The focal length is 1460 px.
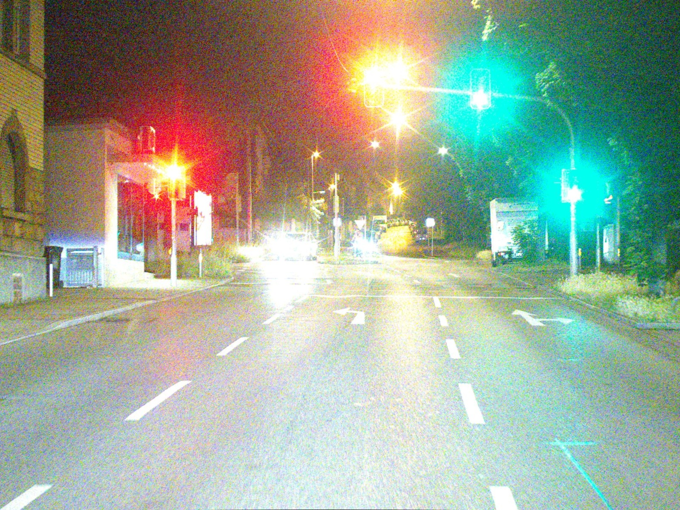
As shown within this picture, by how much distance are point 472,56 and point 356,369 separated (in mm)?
58504

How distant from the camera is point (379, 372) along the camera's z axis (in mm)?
16289

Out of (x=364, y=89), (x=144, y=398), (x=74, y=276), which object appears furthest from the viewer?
(x=364, y=89)

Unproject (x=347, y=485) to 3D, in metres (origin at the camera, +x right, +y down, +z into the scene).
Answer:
(0.05, 1.41, 8.98)

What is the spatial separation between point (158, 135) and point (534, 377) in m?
25.7

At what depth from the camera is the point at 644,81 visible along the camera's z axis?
28015mm

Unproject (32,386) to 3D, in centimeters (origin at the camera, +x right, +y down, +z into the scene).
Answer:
(-307, 130, 1450)

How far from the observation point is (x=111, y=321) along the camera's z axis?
980 inches

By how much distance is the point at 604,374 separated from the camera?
16.2m

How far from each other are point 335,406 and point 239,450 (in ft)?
9.12

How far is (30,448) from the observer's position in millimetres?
10409

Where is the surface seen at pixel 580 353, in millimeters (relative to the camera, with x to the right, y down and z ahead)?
(3092, 1261, 18787)

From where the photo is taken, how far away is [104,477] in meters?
9.17

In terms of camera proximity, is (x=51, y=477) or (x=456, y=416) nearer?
(x=51, y=477)

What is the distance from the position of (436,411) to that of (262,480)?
155 inches

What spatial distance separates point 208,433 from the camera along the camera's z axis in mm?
11252

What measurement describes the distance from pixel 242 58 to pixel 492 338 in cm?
2514

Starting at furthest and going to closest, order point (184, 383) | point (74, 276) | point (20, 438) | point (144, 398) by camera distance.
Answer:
point (74, 276), point (184, 383), point (144, 398), point (20, 438)

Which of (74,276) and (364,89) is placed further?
(364,89)

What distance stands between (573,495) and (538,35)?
1991 cm

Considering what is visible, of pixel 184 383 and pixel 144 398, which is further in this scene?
pixel 184 383

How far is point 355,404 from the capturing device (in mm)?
13250

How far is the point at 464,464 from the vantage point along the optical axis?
9.84 meters
